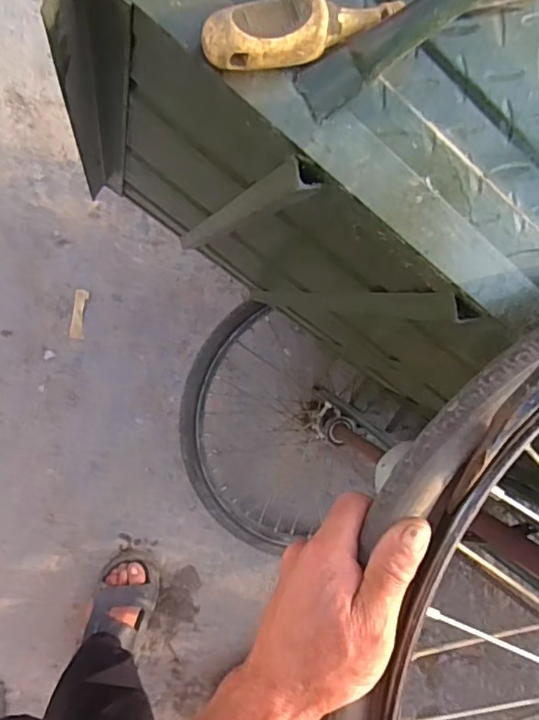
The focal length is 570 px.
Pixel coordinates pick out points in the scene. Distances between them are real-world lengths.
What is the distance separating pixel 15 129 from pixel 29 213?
0.202 m

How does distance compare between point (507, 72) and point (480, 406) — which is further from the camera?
point (507, 72)

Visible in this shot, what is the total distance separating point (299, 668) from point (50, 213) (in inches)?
47.58

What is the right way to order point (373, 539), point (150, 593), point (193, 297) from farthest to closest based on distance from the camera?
1. point (193, 297)
2. point (150, 593)
3. point (373, 539)

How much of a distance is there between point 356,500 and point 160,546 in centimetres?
94.1

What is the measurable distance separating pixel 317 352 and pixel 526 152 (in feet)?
2.847

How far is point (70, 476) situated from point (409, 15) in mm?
1121

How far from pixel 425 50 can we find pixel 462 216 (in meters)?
0.104

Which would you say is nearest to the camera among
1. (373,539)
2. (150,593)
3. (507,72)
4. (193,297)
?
(373,539)

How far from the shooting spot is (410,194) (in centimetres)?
36.9

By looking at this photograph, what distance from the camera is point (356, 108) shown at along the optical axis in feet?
1.164

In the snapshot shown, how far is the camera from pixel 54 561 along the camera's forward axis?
1204mm

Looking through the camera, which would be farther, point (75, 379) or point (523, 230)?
point (75, 379)

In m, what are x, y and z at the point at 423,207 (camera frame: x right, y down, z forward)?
(0.100, -0.099, 0.371)

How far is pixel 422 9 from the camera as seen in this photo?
313 millimetres

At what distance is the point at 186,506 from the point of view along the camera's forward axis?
121.3cm

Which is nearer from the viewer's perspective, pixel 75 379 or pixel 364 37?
pixel 364 37

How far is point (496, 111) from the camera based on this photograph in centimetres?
37.7

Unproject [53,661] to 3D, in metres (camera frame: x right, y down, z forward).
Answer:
(-0.445, 0.620, 1.172)

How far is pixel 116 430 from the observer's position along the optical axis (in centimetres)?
123.6

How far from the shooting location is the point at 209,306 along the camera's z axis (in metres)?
1.309

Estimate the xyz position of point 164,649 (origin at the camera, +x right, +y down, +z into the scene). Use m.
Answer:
(-0.216, 0.597, 1.173)

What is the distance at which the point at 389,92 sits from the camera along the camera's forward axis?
0.357m
